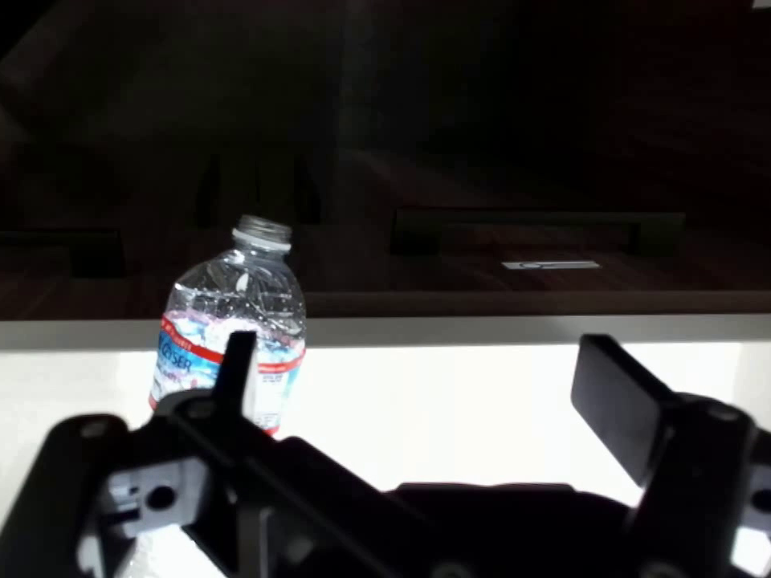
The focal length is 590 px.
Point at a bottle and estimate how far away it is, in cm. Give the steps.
Pixel: (236, 300)
Edge pixels: (166, 305), (305, 334)
Apparent size = √((305 − 166)² + (334 − 305)²) = 142 px
Real size ≈ 6.7 cm
Distance from the camera = focal length × real size ÷ apparent size = 590 × 6.7 ÷ 142 = 27.8 cm
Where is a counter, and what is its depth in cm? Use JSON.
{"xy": [421, 362], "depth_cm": 33.6}
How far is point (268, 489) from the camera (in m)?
0.088
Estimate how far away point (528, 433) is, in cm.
36.7
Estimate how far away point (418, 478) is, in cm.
37.2
